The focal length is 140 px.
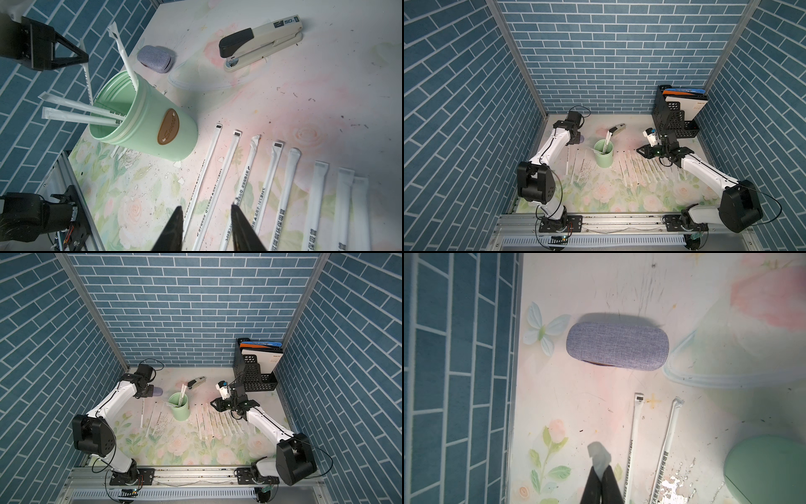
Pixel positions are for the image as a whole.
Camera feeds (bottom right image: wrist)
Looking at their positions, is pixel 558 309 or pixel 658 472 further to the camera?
pixel 558 309

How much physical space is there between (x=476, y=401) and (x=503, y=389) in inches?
2.50

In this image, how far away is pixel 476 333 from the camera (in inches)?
11.26

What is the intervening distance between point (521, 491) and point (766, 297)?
1.739 feet

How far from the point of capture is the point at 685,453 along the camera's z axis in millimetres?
218

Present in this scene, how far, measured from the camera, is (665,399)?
0.225 m

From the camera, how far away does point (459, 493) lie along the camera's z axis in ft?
0.943

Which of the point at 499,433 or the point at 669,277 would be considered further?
the point at 499,433

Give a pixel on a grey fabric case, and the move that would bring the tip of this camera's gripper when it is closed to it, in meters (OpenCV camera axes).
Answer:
(618, 346), offset (0.027, -0.108, 0.115)

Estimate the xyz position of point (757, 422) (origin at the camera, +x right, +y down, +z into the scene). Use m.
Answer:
(0.216, 0.044, 0.193)

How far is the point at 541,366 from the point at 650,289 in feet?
0.790

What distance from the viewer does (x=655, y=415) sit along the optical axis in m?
0.230

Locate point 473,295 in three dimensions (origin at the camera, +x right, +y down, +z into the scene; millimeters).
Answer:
(-248, -170, 276)

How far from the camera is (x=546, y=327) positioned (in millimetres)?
289

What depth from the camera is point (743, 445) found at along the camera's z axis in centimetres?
19.7

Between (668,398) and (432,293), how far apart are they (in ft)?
1.333

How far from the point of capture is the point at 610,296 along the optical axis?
0.821 ft

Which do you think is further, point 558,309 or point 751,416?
point 558,309
